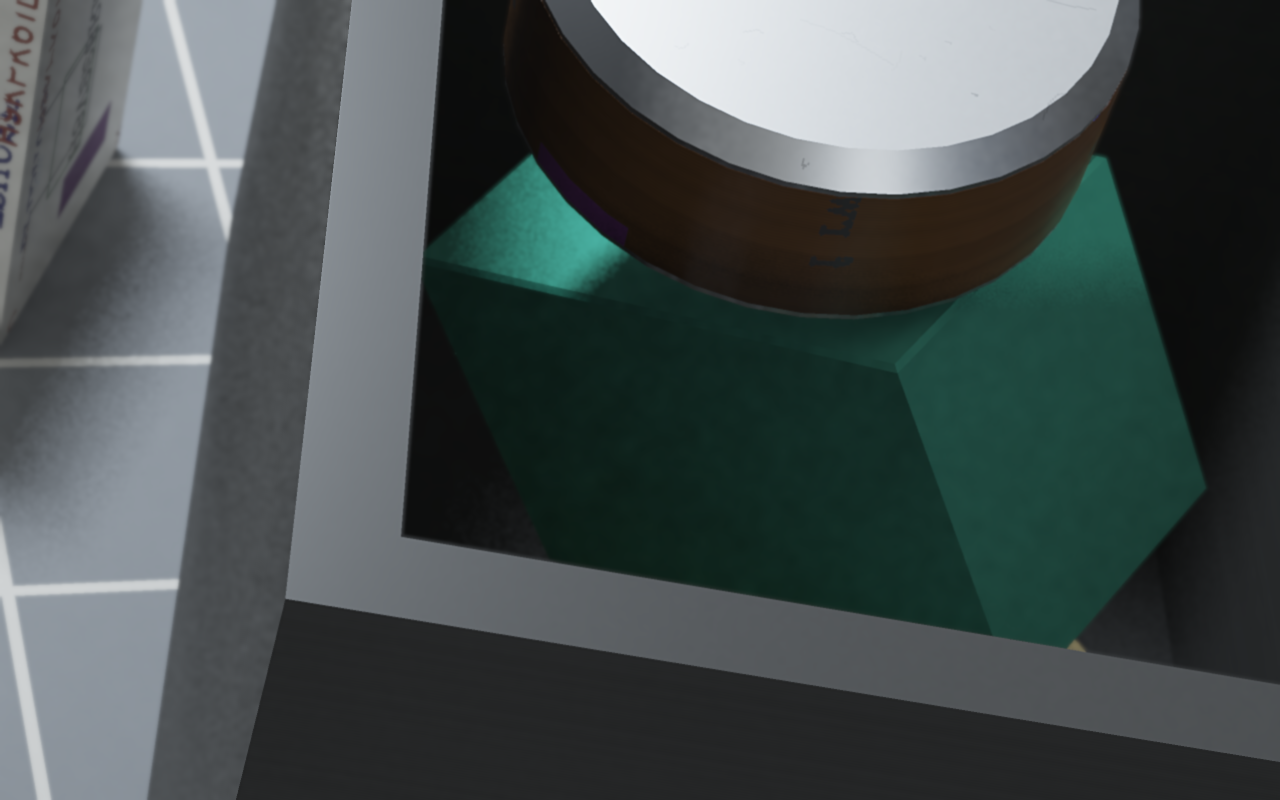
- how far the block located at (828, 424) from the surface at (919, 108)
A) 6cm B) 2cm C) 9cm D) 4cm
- A)
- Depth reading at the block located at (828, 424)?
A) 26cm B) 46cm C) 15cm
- B)
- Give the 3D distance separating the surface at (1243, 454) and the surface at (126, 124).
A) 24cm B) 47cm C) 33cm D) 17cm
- A)
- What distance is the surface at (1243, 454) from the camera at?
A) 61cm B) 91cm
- A)
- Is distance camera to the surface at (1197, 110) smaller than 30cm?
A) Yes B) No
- B)
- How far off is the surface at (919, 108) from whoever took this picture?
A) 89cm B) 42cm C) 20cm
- B)
